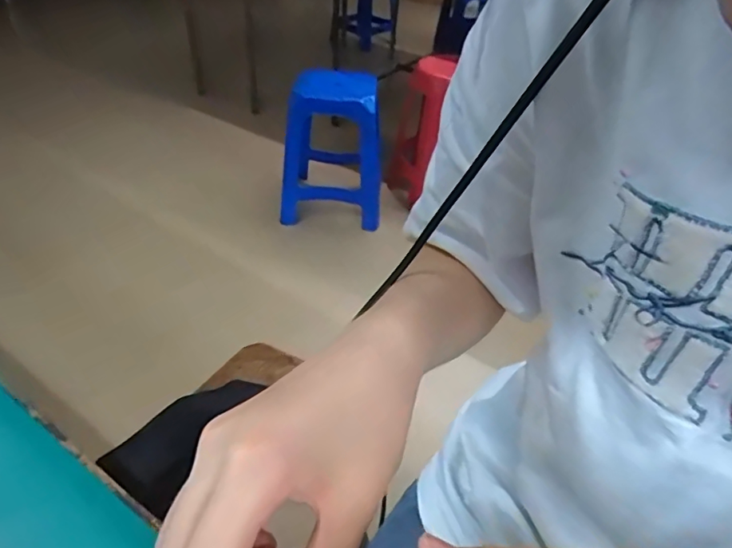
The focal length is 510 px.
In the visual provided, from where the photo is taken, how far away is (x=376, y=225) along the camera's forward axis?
1.724 metres

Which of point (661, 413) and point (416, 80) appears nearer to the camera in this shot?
point (661, 413)

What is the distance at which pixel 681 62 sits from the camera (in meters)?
0.202

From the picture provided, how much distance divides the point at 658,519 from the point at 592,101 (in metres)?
0.216

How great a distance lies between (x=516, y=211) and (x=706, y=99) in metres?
0.110

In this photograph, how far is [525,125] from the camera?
251 mm

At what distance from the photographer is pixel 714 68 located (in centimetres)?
19.7

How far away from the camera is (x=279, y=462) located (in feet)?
0.584

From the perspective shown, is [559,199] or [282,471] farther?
[559,199]

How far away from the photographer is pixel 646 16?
20.4 cm

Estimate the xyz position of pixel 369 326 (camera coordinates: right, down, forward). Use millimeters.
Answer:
(2, 26, 253)

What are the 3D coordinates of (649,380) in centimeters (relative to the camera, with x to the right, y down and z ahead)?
(13.7, 5.1, 24.5)

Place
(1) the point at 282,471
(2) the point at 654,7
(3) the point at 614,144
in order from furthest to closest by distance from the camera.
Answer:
(3) the point at 614,144, (2) the point at 654,7, (1) the point at 282,471

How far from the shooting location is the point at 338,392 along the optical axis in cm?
20.9

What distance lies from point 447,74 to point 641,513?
1531 millimetres

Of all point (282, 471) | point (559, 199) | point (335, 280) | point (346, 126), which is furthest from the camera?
point (346, 126)

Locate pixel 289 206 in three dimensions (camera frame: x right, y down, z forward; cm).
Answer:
(-25.0, -22.2, 166.1)

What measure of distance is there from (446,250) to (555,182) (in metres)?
0.105

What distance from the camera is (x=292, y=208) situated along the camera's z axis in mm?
1669

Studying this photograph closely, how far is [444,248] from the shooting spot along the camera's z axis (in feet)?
1.164

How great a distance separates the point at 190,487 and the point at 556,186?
0.725 ft

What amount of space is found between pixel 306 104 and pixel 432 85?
1.380ft

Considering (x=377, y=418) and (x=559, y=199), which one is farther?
(x=559, y=199)
